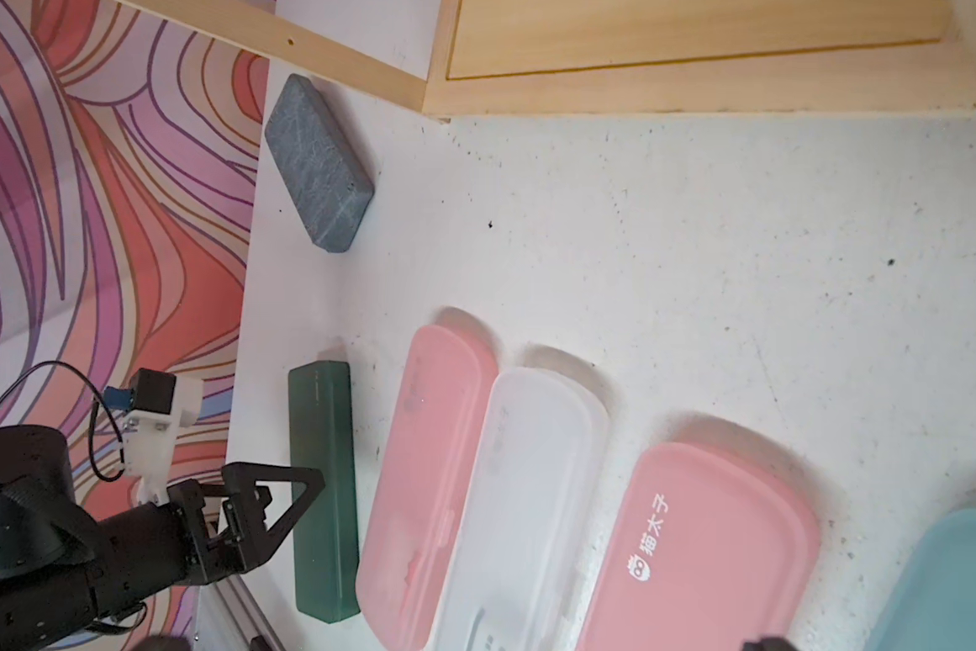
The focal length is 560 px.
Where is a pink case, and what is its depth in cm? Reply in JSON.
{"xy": [447, 379], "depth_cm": 37.4}
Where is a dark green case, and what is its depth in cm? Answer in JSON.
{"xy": [319, 383], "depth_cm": 47.8}
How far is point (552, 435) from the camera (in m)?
0.305
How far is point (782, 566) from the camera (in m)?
0.214
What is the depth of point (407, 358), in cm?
40.9
